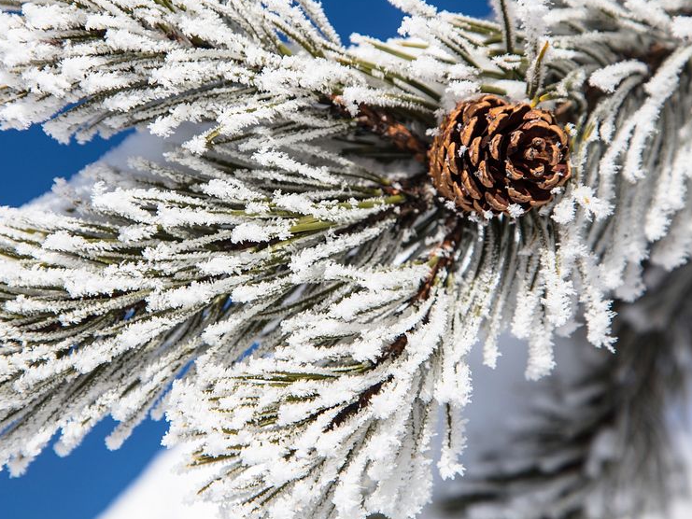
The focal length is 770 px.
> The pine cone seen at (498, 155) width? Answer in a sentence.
In reality, the pine cone seen at (498, 155) is 3.1 centimetres wide.
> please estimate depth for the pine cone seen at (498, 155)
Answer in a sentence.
The distance from the camera to the pine cone seen at (498, 155) comes out to 20.8 centimetres.
